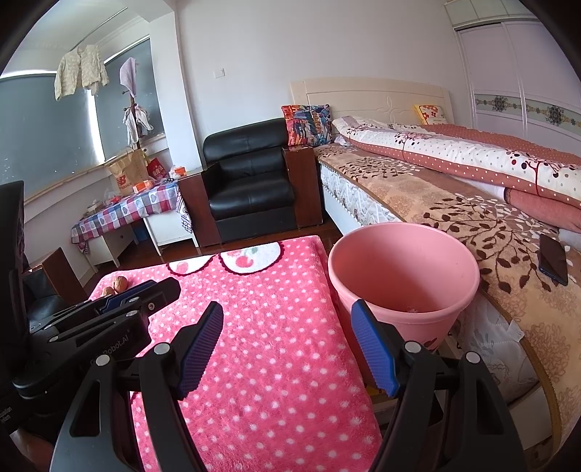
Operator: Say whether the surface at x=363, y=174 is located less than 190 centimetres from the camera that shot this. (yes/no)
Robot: Yes.
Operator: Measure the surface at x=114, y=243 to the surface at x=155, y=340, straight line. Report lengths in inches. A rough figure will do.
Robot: Estimated: 77 inches.
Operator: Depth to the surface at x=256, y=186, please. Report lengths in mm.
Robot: The camera is 1423 millimetres from the surface at x=256, y=186.
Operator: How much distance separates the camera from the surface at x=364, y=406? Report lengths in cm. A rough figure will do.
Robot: The camera is 15 centimetres from the surface at x=364, y=406.
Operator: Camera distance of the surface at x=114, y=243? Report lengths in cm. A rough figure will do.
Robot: That's 160 centimetres.
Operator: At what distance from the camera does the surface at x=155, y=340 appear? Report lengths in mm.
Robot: Roughly 263 millimetres.
